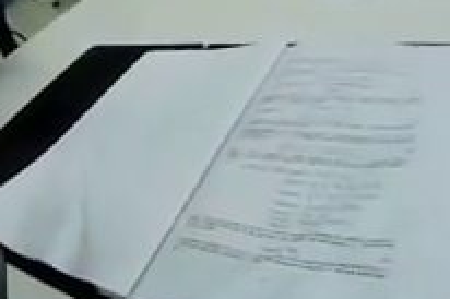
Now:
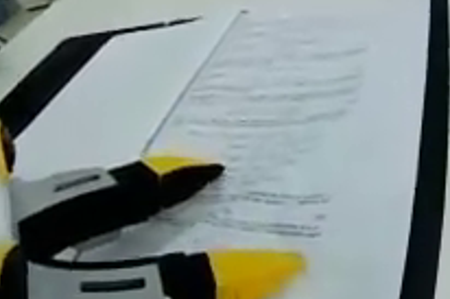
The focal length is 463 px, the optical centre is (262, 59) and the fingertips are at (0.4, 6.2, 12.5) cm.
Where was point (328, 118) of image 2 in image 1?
[386, 166]
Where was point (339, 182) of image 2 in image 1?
[401, 228]
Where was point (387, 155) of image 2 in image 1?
[443, 206]
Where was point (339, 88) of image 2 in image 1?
[395, 136]
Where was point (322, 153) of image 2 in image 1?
[382, 200]
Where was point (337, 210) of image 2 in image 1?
[400, 255]
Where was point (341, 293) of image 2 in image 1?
out of view
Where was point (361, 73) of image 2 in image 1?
[415, 123]
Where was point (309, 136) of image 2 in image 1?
[368, 182]
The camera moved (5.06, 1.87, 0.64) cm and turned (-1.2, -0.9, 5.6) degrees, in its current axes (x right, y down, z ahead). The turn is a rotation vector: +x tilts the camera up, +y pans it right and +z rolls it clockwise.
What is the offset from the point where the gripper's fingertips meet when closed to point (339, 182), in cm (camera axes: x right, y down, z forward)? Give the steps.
In image 1: (401, 228)
Lens distortion: too large to triangulate
Depth by eye: about 23.4 cm
Right of the camera: about 4.1 cm
Down from the camera: about 6.4 cm
From the fingertips = (right, down, depth) - fingertips = (4.1, 6.4, 23.4) - (0.4, 6.2, 12.5) = (3.7, 0.2, 10.9) cm
Between the fingers? no
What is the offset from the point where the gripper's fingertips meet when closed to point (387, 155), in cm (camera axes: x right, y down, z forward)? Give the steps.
In image 1: (443, 206)
Lens distortion: too large to triangulate
Depth by eye: about 24.0 cm
Right of the camera: about 6.8 cm
Down from the camera: about 5.2 cm
From the fingertips = (right, down, depth) - fingertips = (6.8, 5.2, 24.0) - (0.4, 6.2, 12.5) = (6.4, -1.0, 11.5) cm
Between the fingers? no
